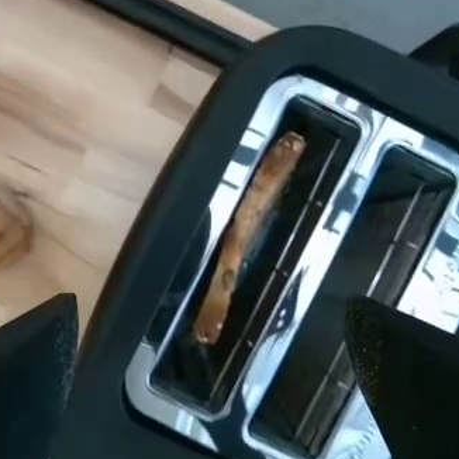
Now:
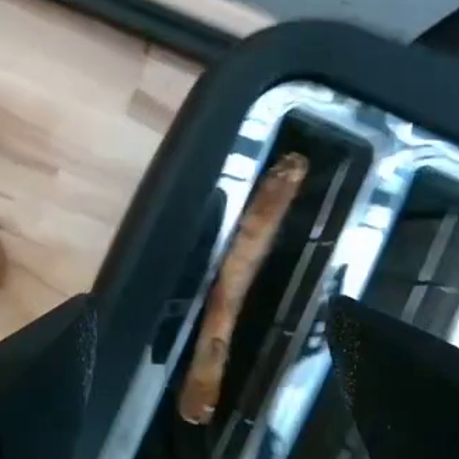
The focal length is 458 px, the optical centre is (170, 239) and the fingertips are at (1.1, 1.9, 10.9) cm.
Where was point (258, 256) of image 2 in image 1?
[265, 206]
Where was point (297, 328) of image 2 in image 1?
[293, 272]
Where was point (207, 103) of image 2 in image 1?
[224, 96]
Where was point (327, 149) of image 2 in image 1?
[323, 130]
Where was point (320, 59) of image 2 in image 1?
[321, 57]
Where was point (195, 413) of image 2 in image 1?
[206, 330]
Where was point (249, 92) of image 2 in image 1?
[260, 86]
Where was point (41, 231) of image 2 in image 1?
[67, 203]
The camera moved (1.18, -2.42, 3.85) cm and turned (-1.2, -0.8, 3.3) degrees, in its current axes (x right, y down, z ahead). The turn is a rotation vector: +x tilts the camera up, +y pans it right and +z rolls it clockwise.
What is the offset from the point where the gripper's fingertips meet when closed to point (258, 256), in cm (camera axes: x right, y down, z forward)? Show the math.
Same point in image 1: (265, 206)
Lens distortion: small
Corrected for the turn = (265, 206) rotated by (1.2, 0.8, -3.3) degrees = (270, 191)
Disparity in y = 191 - 256 = -65 px
Pixels from centre = 191 - 239 = -48 px
Depth = (focal length * move down - pixels from centre * move ahead) / disparity = (458 * (-2.42) - (-48) * 3.85) / (-65) = (-1108.36 - (-184.8)) / (-65) = -923.56 / (-65) = 14.2 cm
Right of the camera = (x - centre x) * depth / focal length = (258 - 170) * 14.2 / 458 = 2.7 cm
Down from the camera = (y - centre y) * depth / focal length = (256 - 239) * 14.2 / 458 = 0.5 cm
From the fingertips = (right, down, depth) - fingertips = (2.7, 0.5, 14.2) - (1.1, 1.9, 10.9) = (1.6, -1.4, 3.3) cm
Between the fingers? no
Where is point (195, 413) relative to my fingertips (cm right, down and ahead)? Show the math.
Same point in image 1: (206, 330)
Lens distortion: small
Corrected for the turn = (206, 330) rotated by (1.2, 0.8, -3.3) degrees = (217, 318)
Disparity in y = 318 - 413 = -95 px
Pixels from centre = 318 - 239 = 79 px
Depth = (focal length * move down - pixels from centre * move ahead) / disparity = (458 * (-2.42) - 79 * 3.85) / (-95) = (-1108.36 - 304.15) / (-95) = -1412.51 / (-95) = 14.9 cm
Right of the camera = (x - centre x) * depth / focal length = (195 - 170) * 14.9 / 458 = 0.8 cm
Down from the camera = (y - centre y) * depth / focal length = (413 - 239) * 14.9 / 458 = 5.7 cm
From the fingertips = (right, down, depth) - fingertips = (0.8, 5.7, 14.9) - (1.1, 1.9, 10.9) = (-0.3, 3.8, 4.0) cm
Between the fingers? no
